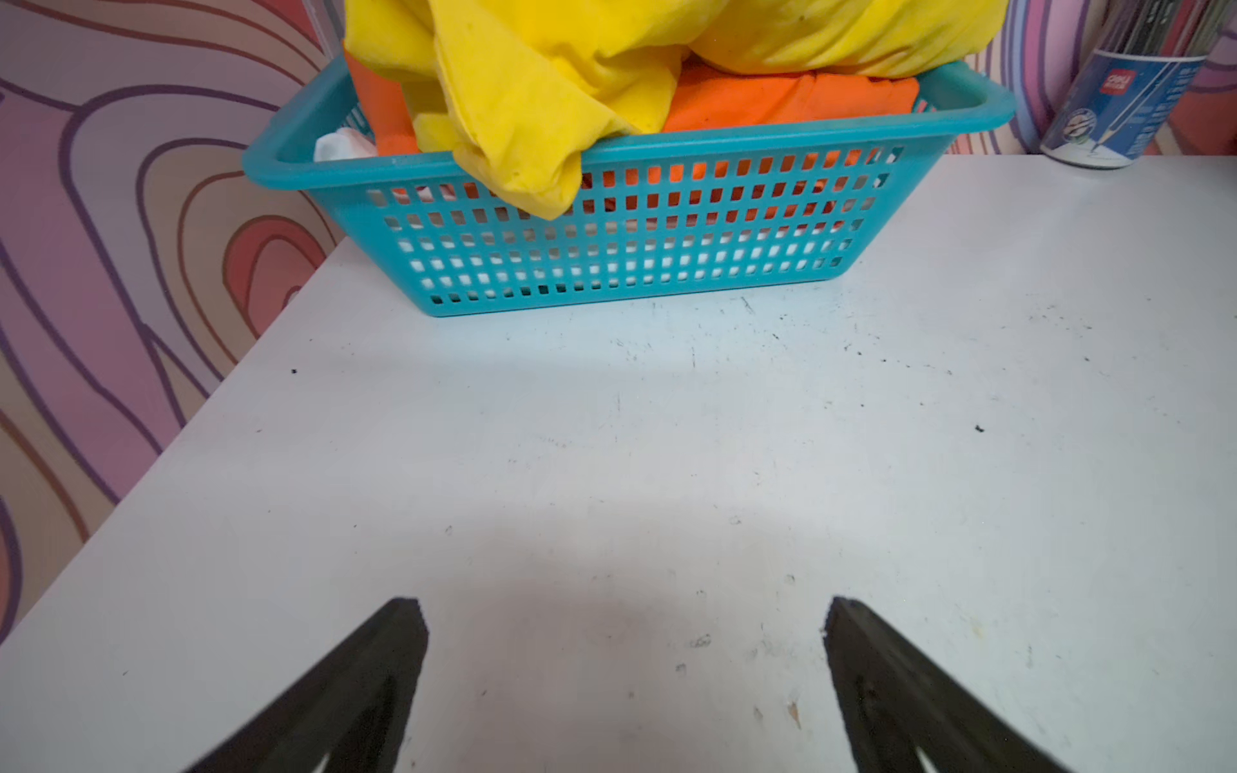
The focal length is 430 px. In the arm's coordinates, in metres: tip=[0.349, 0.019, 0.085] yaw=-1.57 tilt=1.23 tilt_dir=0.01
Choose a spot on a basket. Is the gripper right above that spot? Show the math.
Basket: at (604, 246)
Going straight down, the gripper lands at: (626, 697)
Error right in the image ≈ -0.009 m
Error up in the image ≈ 0.183 m
Image right, in the arm's axes = (cos(yaw), sin(yaw)) = (cos(-1.57), sin(-1.57)) = (0.001, -1.000)
Image up, in the arm's axes = (-sin(yaw), cos(yaw)) = (1.000, 0.001)
Move = error right × image right + error up × image up = -0.009 × (0.001, -1.000) + 0.183 × (1.000, 0.001) = (0.183, 0.009) m
New position = tip + move = (0.349, 0.019) + (0.183, 0.009) = (0.532, 0.028) m
Distance to move = √(0.183² + 0.009²) = 0.183 m
Lined up (within 0.02 m)? 0.183 ≥ 0.02, so no
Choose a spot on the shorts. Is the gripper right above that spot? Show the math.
Shorts: at (536, 82)
Going straight down, the gripper lands at: (626, 697)
Error right in the image ≈ -0.025 m
Error up in the image ≈ 0.135 m
Image right, in the arm's axes = (cos(yaw), sin(yaw)) = (cos(-1.57), sin(-1.57)) = (0.001, -1.000)
Image up, in the arm's axes = (-sin(yaw), cos(yaw)) = (1.000, 0.001)
Move = error right × image right + error up × image up = -0.025 × (0.001, -1.000) + 0.135 × (1.000, 0.001) = (0.135, 0.025) m
New position = tip + move = (0.349, 0.019) + (0.135, 0.025) = (0.484, 0.044) m
Distance to move = √(0.135² + 0.025²) = 0.137 m
Lined up (within 0.02 m)? 0.137 ≥ 0.02, so no
